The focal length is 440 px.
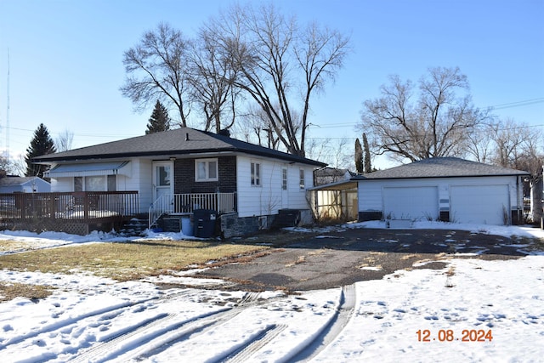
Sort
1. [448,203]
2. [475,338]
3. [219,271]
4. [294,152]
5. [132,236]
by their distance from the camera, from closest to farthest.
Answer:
1. [475,338]
2. [219,271]
3. [132,236]
4. [448,203]
5. [294,152]

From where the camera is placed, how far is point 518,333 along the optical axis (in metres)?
4.75

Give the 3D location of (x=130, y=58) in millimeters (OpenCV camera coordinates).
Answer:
(-12102, -10539, 37625)

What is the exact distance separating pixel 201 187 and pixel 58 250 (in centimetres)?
670

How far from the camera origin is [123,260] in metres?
10.5

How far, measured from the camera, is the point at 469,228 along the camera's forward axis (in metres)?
19.0

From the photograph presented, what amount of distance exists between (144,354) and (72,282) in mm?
4216

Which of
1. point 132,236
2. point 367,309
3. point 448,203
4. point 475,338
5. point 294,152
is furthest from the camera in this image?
point 294,152

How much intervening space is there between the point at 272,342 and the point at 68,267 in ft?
21.5

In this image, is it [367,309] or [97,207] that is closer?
[367,309]

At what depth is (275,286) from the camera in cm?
741

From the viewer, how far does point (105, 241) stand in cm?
1495

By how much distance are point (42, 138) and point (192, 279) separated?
168 feet

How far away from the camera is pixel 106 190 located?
19109 millimetres

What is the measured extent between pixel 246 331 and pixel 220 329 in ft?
1.02

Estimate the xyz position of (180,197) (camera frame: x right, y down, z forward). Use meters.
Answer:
(-3.78, 0.67, 18.19)

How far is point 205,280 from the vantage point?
8094mm

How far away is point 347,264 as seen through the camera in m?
9.73

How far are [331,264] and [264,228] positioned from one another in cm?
1010

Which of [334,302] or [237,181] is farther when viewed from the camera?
[237,181]

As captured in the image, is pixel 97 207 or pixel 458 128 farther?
pixel 458 128

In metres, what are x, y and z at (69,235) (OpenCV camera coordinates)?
(-7.29, 1.93, 15.82)

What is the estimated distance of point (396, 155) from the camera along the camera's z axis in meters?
46.3
